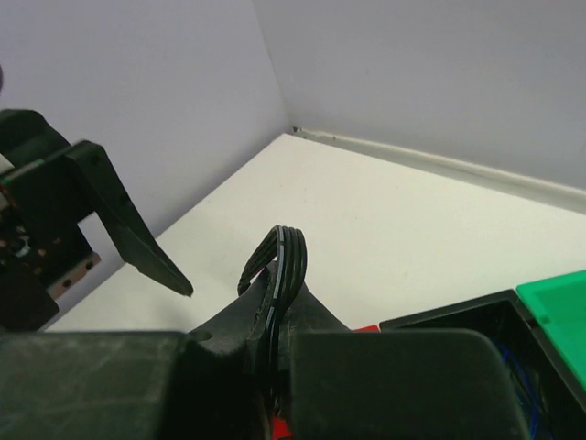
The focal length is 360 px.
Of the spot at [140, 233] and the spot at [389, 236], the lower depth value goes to the spot at [140, 233].
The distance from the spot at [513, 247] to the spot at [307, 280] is ten inches.
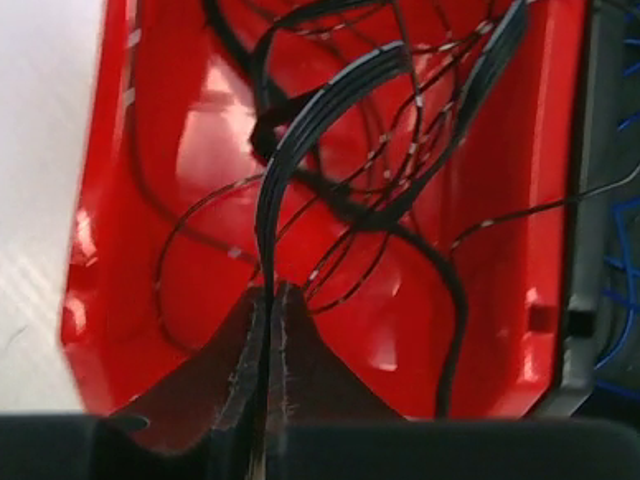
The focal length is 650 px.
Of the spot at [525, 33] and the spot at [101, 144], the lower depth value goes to the spot at [101, 144].
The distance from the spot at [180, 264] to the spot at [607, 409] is six inches.
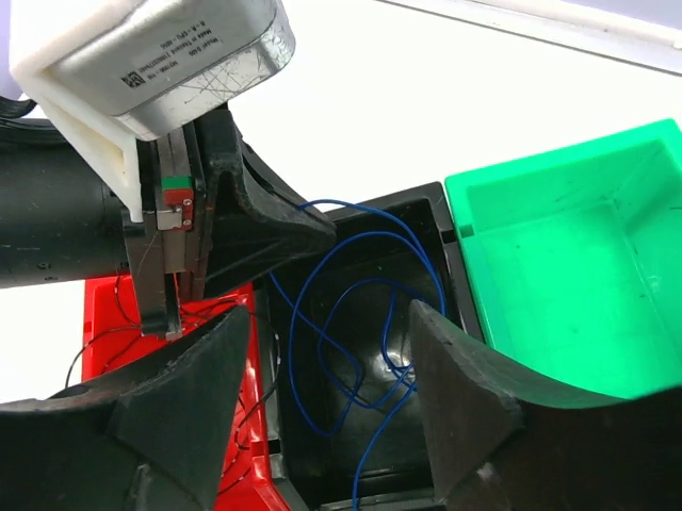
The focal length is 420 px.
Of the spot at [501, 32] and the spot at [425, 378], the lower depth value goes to the spot at [425, 378].
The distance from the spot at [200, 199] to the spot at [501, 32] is thirteen inches.
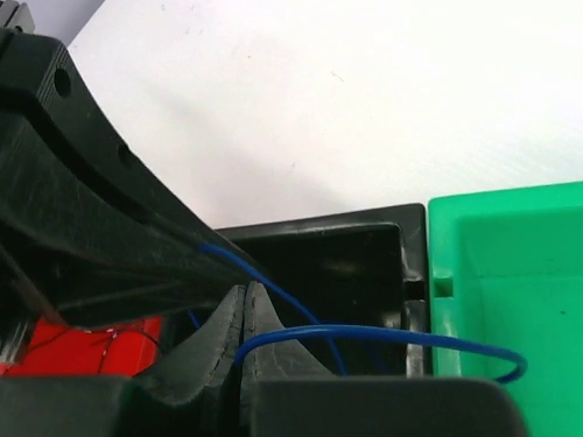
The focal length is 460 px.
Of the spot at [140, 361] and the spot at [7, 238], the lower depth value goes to the spot at [7, 238].
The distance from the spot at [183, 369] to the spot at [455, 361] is four inches.
